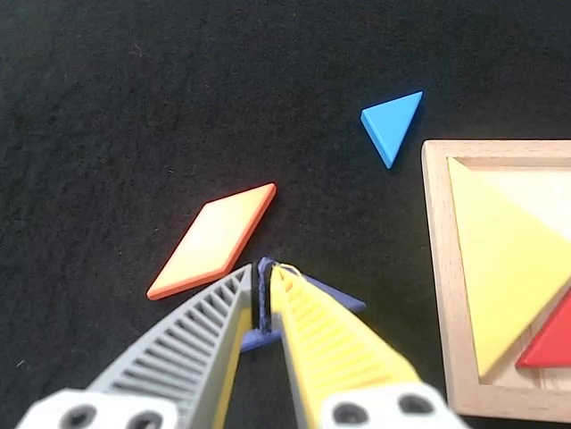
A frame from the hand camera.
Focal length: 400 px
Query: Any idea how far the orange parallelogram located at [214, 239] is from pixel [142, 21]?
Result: ~16.7cm
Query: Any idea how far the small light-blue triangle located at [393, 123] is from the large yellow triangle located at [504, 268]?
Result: ~8.4cm
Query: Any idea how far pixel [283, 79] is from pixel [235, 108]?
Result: ~3.3cm
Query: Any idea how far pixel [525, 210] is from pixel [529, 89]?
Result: ~7.2cm
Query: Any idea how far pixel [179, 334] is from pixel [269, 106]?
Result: ~15.3cm
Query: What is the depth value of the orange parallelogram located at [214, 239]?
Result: ~18.6cm
